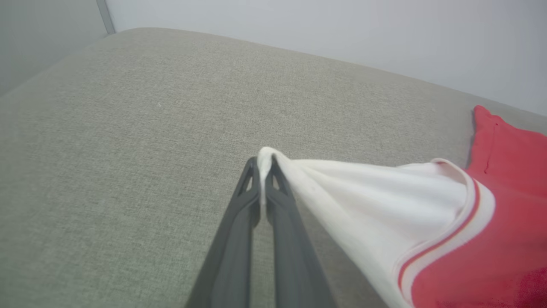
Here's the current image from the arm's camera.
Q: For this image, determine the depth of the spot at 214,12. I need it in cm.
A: ~53.2 cm.
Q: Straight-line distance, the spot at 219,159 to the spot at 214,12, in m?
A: ~0.506 m.
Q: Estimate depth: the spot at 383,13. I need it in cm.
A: ~47.7 cm.
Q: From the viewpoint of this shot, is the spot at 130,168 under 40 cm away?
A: Yes.
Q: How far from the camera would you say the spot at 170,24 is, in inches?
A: ~22.3 in.
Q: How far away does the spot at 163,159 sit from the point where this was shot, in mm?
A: ~178 mm.
